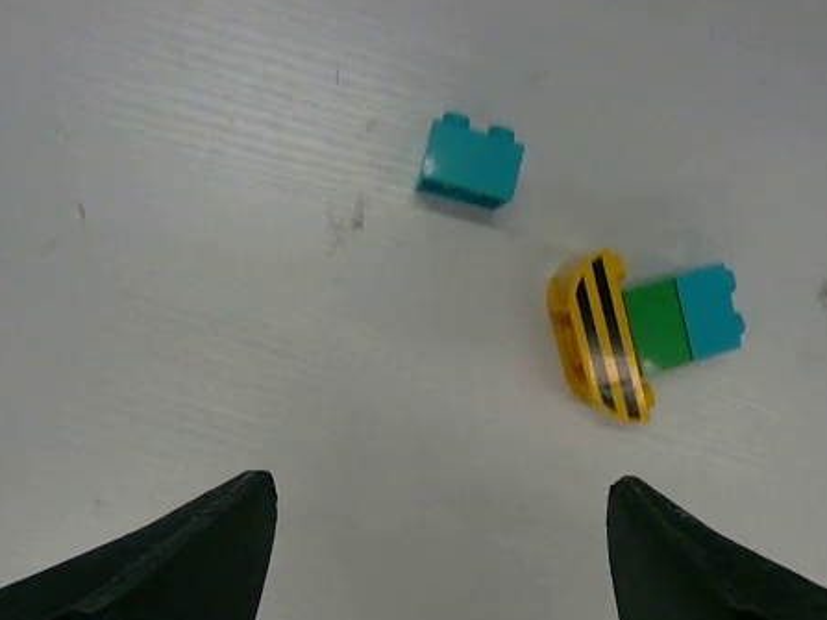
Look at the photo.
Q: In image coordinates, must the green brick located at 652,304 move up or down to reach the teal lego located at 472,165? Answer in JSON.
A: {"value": "up"}
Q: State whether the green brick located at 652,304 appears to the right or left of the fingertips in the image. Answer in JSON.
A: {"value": "right"}
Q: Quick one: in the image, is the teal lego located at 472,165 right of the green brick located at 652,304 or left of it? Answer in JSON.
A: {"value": "left"}
